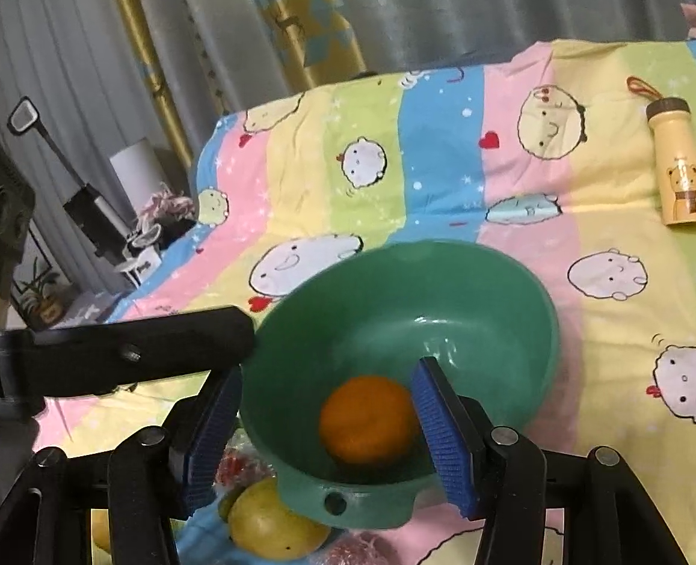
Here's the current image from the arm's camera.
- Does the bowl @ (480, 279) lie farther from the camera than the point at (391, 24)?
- no
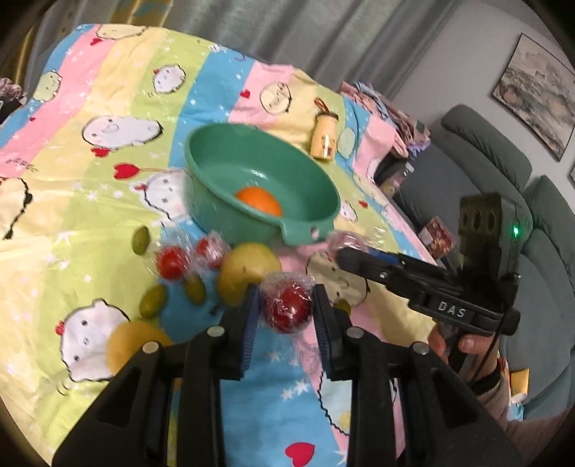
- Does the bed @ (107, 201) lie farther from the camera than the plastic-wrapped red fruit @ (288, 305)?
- yes
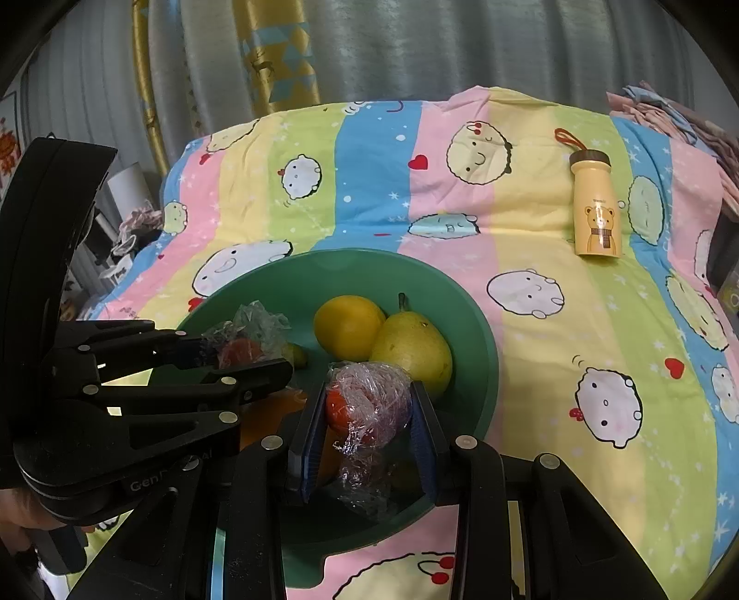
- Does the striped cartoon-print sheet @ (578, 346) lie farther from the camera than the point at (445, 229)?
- no
